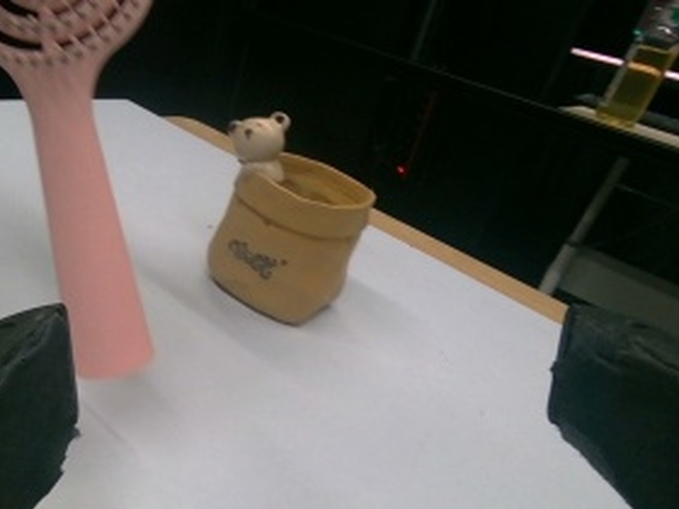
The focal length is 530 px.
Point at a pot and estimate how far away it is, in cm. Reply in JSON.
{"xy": [289, 238], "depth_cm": 27.9}
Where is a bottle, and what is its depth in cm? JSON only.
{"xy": [638, 76], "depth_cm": 103.1}
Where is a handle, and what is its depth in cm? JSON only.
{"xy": [86, 255], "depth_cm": 18.4}
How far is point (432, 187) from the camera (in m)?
1.807
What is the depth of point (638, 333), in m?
0.076
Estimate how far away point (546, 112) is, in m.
1.022
